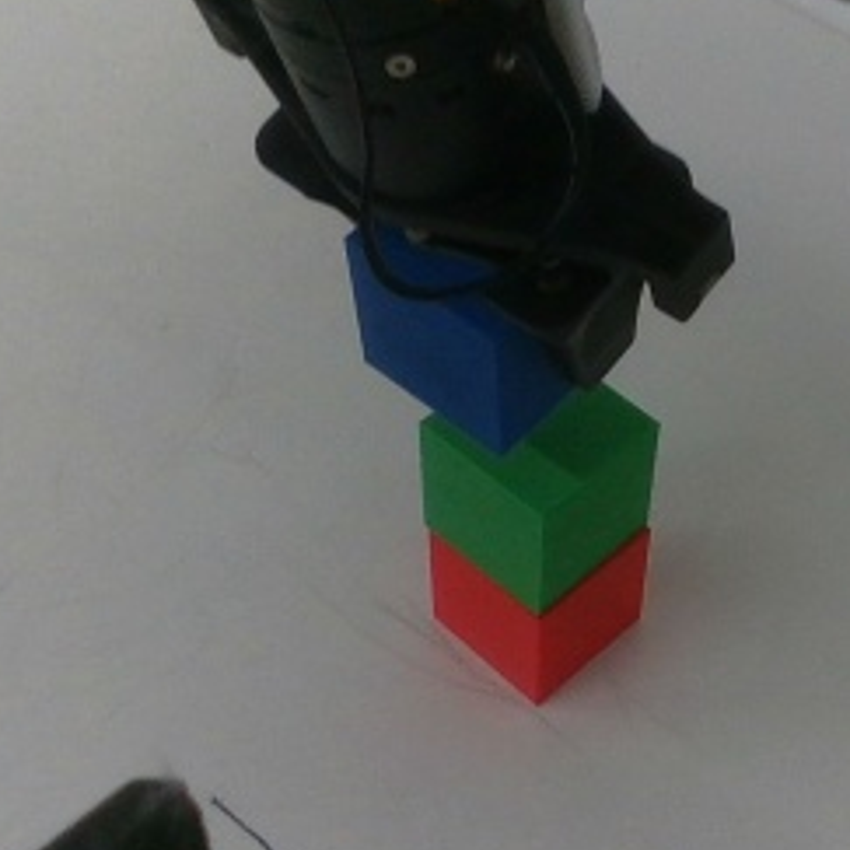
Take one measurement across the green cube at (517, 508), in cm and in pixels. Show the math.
True size: about 6.7 cm
Endpoints: (430, 524), (647, 485)
Apparent size = sqrt((647 - 430)^2 + (524 - 485)^2) = 220 px
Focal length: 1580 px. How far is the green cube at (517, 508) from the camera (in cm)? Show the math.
Depth = focal length * true size / apparent size = 1580 * 6.7 / 220 = 48.1 cm
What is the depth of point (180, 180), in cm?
65.5
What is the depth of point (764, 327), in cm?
63.3
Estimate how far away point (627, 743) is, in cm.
50.8
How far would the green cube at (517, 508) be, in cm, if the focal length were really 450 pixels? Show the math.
Depth = focal length * true size / apparent size = 450 * 6.7 / 220 = 13.7 cm
